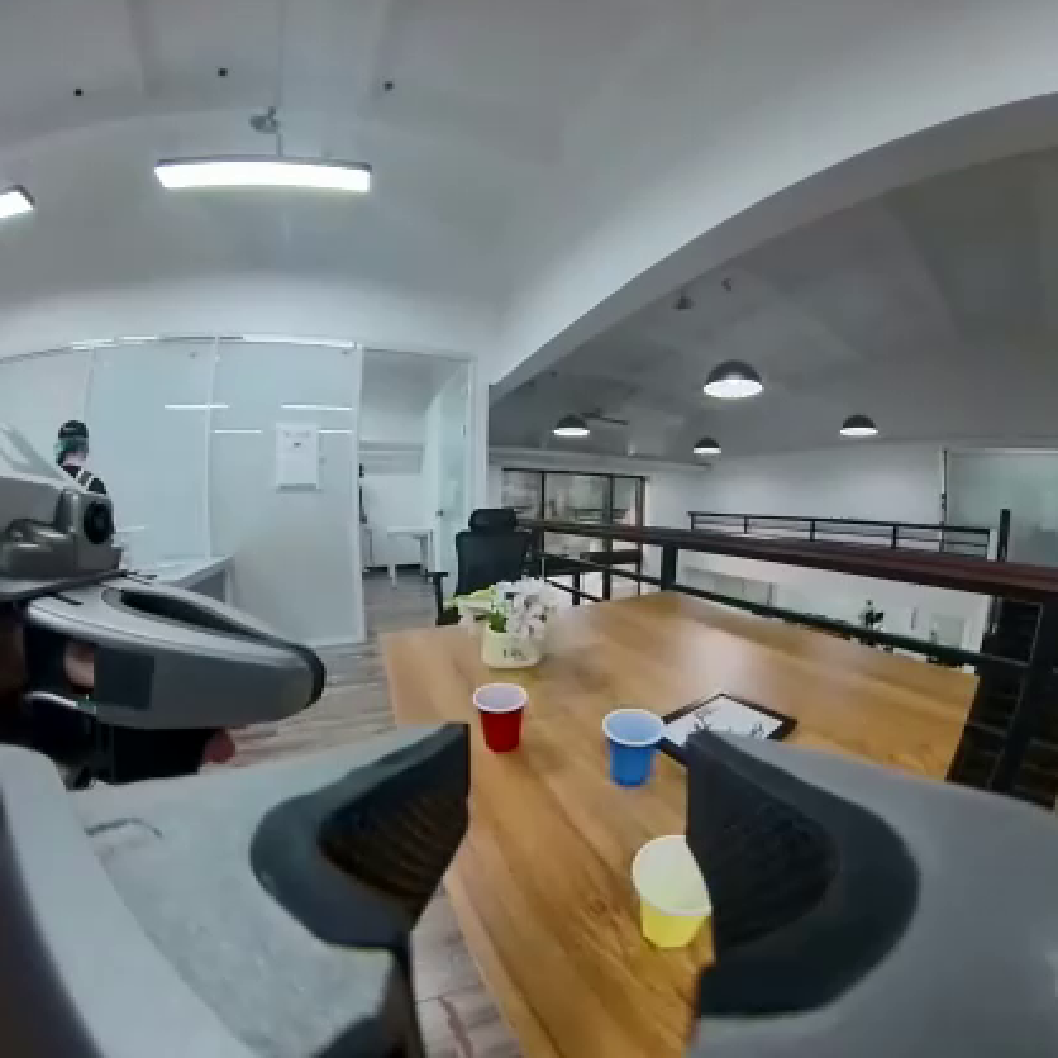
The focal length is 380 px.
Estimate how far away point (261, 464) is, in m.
2.409
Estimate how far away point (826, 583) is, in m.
5.304
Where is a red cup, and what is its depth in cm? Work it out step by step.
Position in the image: (499, 702)
Edges: (499, 684), (499, 750)
Apparent size = 750 - 684 = 66 px
True size ~ 9.4 cm
Distance = focal length * true size / apparent size = 380 * 9.4 / 66 = 54.1 cm
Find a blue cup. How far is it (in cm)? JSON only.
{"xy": [636, 735], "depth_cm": 45.4}
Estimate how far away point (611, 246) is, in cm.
174.2
